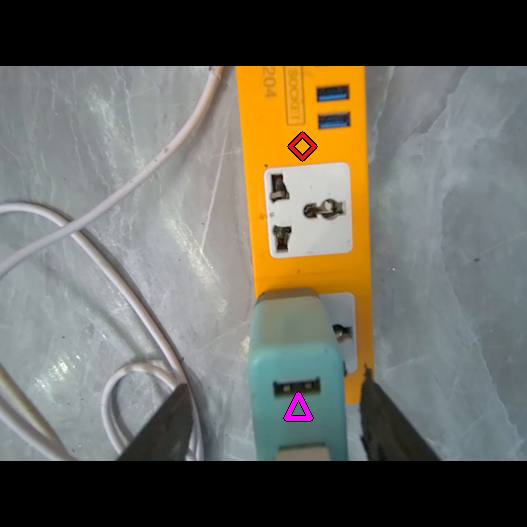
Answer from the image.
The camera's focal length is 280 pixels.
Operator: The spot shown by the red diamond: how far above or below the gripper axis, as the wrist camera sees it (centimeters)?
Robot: up by 6.9 cm
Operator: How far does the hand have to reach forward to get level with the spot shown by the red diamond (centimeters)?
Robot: 5.1 cm
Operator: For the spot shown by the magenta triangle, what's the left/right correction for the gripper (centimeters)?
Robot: right by 0.5 cm
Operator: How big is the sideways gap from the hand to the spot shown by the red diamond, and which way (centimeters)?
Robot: right by 0.9 cm
